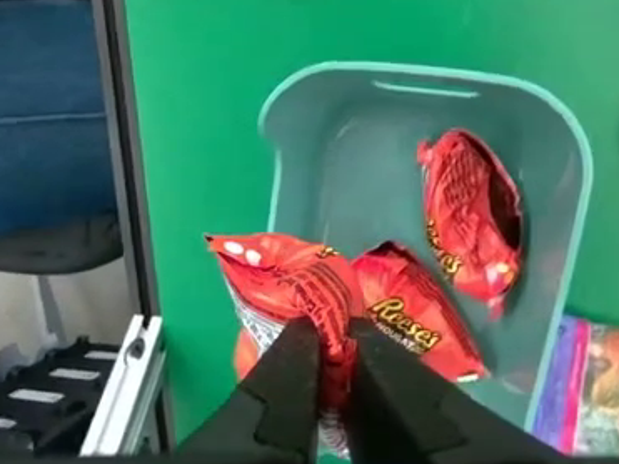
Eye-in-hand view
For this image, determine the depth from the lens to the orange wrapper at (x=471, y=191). 0.194 m
